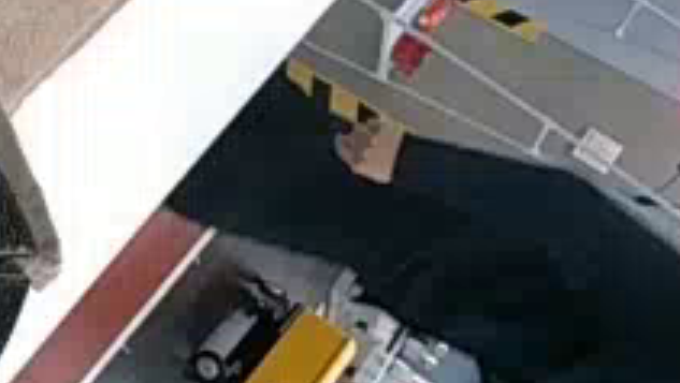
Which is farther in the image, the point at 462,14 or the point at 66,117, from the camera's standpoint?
the point at 462,14

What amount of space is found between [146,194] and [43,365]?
2.196 meters

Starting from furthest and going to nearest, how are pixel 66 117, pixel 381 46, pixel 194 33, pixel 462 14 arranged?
pixel 462 14 > pixel 381 46 > pixel 194 33 > pixel 66 117

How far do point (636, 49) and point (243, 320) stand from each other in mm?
2943

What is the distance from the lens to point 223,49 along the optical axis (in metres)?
0.608

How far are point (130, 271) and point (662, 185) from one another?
6.276 feet

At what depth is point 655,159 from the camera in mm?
2359

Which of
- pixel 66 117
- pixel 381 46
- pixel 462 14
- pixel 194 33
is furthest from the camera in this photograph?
pixel 462 14

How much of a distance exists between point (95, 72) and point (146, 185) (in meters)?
0.156

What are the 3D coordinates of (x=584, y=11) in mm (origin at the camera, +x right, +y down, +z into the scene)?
(824, -608, 2563)

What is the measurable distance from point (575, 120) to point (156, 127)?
6.747 ft

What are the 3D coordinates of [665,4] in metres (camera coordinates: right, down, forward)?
(1.127, -0.646, 2.658)

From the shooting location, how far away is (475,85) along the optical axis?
245.4cm

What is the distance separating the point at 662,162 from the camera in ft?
7.716

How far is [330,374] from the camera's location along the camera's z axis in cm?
401.5

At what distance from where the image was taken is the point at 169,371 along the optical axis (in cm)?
384.3

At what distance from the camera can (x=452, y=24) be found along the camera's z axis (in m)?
2.569

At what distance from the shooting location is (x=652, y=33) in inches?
99.69

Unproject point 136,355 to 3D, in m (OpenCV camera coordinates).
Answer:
(-0.993, 0.800, 3.274)

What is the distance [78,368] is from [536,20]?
2217mm

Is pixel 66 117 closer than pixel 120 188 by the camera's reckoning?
Yes

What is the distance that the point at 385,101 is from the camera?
2392 millimetres

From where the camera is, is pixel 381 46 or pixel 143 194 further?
pixel 381 46
